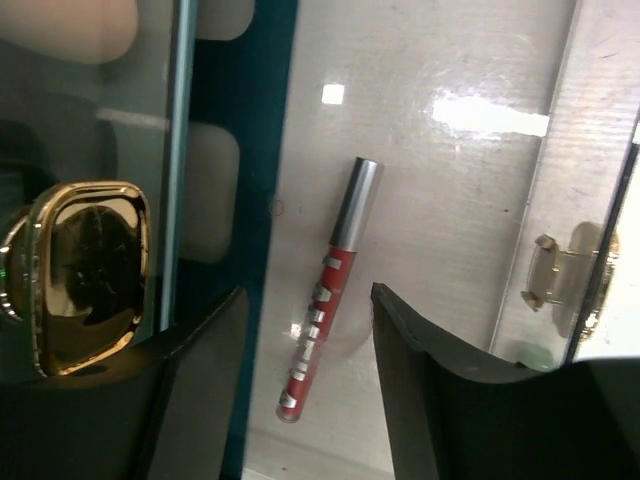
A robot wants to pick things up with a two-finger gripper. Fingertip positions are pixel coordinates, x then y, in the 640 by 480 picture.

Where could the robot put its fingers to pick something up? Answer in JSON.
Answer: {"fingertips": [[293, 283], [362, 311]]}

